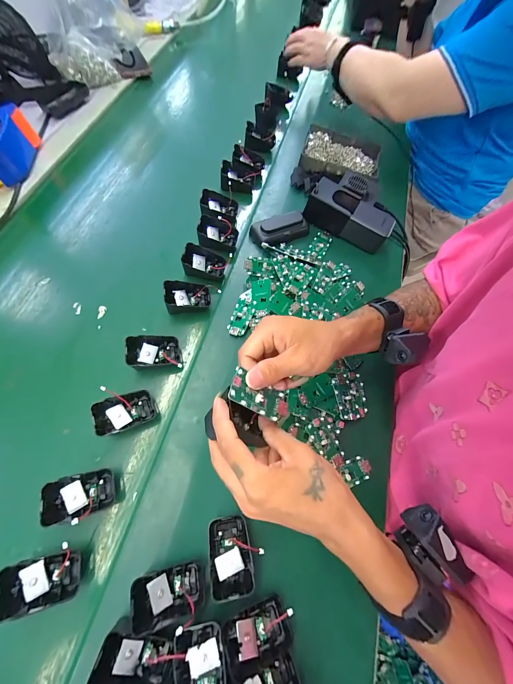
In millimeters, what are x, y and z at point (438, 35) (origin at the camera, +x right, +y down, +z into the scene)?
(446, -749, 683)

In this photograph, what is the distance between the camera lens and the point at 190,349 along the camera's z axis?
0.420 metres

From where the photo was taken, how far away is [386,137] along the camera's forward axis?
65.5 cm

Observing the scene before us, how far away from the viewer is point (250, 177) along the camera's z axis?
551 millimetres

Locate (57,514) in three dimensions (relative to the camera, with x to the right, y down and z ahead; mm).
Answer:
(-212, 182, 297)

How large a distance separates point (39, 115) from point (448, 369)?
0.897 meters

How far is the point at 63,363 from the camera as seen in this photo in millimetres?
402

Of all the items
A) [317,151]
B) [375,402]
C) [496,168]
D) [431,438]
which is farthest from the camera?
[496,168]

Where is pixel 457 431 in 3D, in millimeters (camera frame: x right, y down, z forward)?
(185, 83, 260)

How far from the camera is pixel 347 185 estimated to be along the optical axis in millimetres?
521

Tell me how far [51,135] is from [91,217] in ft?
0.999

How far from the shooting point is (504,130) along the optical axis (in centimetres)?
58.0

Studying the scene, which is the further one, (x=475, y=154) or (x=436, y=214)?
(x=436, y=214)

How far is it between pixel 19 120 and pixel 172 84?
18.07 inches

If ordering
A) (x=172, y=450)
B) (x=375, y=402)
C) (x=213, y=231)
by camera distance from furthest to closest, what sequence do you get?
(x=213, y=231) → (x=375, y=402) → (x=172, y=450)

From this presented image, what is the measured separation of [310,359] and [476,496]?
17.5 centimetres

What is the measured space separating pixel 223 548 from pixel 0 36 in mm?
1049

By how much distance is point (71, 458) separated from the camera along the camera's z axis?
1.142 feet

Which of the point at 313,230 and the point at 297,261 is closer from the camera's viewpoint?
the point at 297,261

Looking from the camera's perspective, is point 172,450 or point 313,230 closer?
point 172,450

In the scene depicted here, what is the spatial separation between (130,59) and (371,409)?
42.22 inches

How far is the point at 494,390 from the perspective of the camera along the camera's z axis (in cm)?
23.3

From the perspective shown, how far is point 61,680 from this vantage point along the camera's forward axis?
0.271 m
